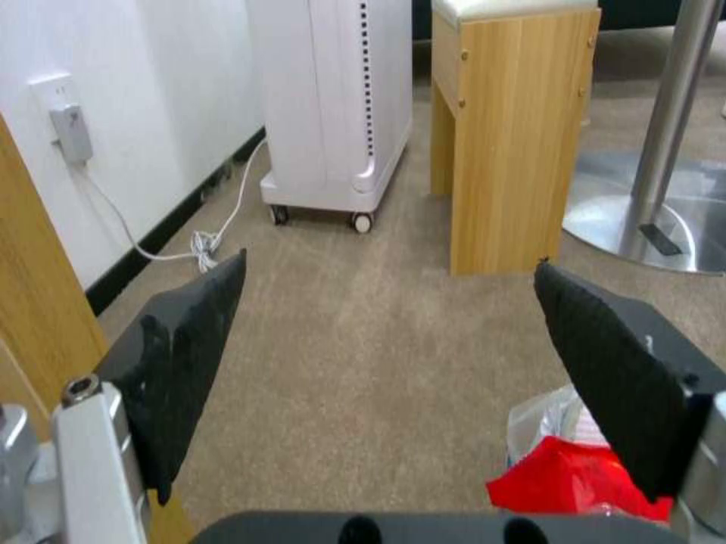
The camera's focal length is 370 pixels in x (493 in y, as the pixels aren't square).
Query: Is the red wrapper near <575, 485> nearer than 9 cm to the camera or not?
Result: no
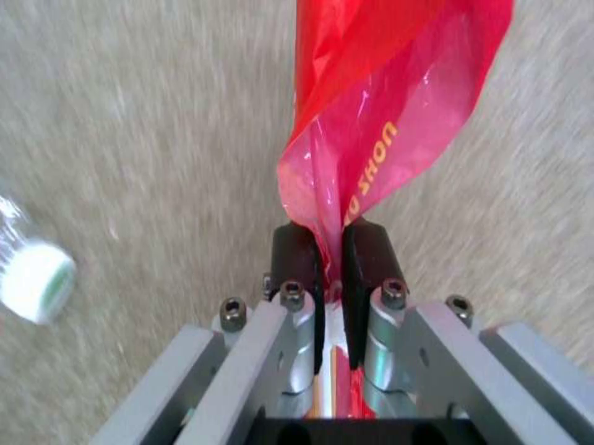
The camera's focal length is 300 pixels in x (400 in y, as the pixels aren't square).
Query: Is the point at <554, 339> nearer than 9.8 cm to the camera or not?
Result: no
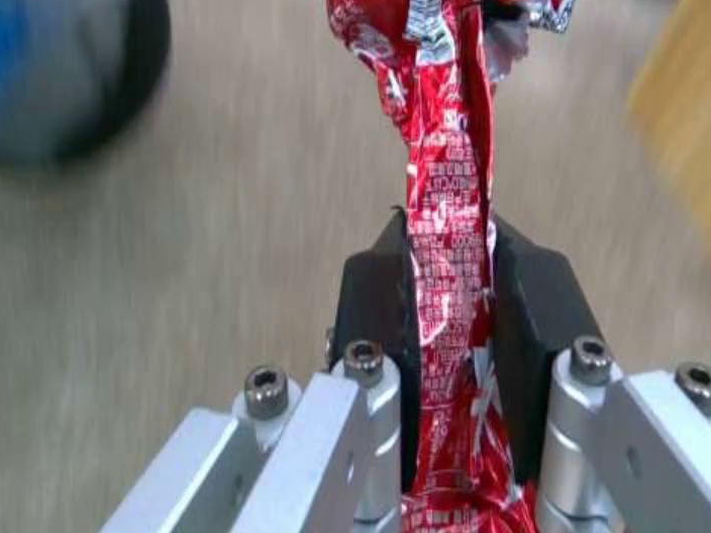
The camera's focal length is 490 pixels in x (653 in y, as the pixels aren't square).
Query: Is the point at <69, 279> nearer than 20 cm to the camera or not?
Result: no
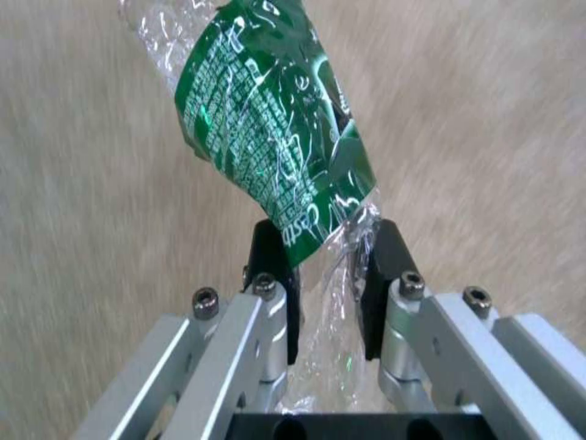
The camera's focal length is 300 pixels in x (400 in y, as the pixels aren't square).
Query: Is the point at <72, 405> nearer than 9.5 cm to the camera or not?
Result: no
